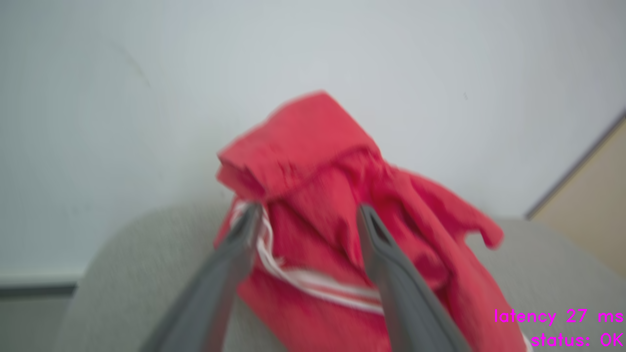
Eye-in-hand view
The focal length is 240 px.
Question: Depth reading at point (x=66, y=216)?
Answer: 331 millimetres

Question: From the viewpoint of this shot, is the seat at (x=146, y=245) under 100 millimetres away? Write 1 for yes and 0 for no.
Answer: 0

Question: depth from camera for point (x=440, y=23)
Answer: 322 millimetres

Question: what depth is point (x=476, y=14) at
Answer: 328 millimetres

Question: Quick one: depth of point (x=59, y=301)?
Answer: 388 millimetres

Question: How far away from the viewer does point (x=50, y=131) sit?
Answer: 261 millimetres

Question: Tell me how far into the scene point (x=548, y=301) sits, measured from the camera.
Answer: 251 millimetres

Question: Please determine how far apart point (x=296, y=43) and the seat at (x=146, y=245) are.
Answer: 274 millimetres

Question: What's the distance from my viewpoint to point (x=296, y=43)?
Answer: 289 millimetres

